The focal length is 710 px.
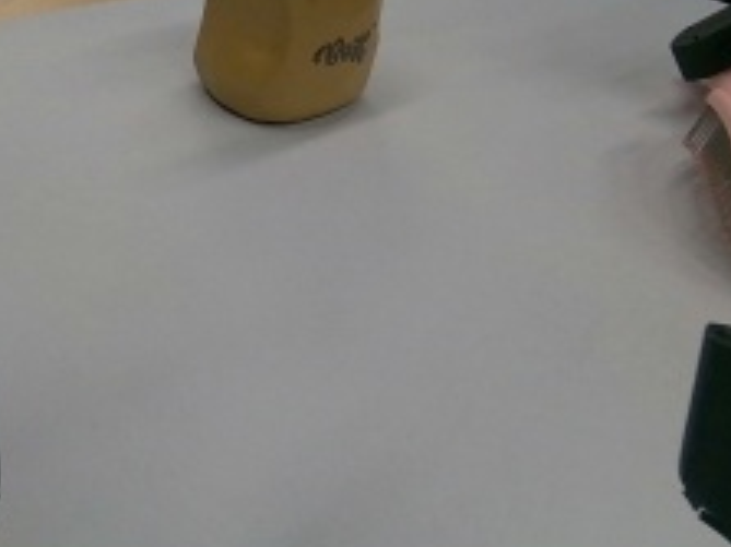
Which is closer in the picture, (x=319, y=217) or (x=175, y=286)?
(x=175, y=286)

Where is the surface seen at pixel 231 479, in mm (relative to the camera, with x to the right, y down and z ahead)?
(-34, 52, 173)

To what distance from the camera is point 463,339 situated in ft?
0.76

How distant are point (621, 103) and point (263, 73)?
20.7 centimetres

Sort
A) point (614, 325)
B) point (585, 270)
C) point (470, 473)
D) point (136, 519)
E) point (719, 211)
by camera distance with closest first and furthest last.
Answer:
point (136, 519) → point (470, 473) → point (614, 325) → point (585, 270) → point (719, 211)

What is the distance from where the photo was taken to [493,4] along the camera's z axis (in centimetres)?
51.0

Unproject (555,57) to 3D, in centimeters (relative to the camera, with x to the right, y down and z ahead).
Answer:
(11.0, -12.8, 44.9)

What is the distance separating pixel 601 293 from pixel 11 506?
206mm

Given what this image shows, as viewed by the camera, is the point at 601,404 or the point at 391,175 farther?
the point at 391,175

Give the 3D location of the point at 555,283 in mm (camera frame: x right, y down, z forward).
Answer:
(67, 4, 267)

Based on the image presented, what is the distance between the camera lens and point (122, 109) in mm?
310

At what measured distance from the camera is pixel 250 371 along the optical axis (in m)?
0.20

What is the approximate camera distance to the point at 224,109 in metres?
0.33

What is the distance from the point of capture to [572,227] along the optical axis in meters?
0.30

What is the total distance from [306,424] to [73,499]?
2.51 inches

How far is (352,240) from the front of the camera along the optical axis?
264 millimetres

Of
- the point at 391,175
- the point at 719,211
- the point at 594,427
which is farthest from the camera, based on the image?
the point at 719,211

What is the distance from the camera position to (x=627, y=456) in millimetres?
208

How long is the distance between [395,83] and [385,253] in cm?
15.2

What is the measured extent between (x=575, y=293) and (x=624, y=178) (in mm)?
100

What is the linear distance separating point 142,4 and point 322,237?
0.24 m

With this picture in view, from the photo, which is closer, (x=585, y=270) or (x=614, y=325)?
(x=614, y=325)

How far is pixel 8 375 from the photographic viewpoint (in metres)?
0.18
